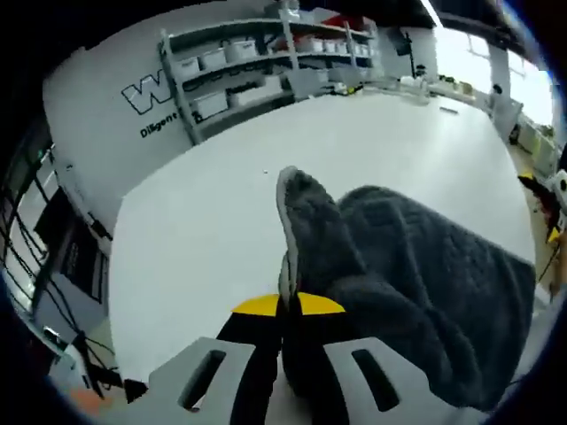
Which is further into the scene, pixel column 304, row 162 or pixel column 232, row 96?
Options: pixel column 232, row 96 | pixel column 304, row 162
pixel column 232, row 96
What is the distance between pixel column 176, row 323 and pixel column 304, row 162, measured point to point?
Options: 0.806 m | 0.201 m | 0.403 m
0.403 m
Pixel column 343, row 289 or pixel column 406, row 114, which one's closer?
Options: pixel column 406, row 114 | pixel column 343, row 289
pixel column 343, row 289
What's the camera depth reading for pixel column 315, row 91?
Options: 4.229 m | 2.052 m
2.052 m
Find the distance between pixel column 176, row 323 and the camera.
Options: 0.195 m | 0.301 m
0.195 m
Tell me how far into the scene pixel column 289, row 76 sits, measured from the camera.
Options: 1.037 m | 3.020 m | 1.770 m | 0.608 m
1.770 m
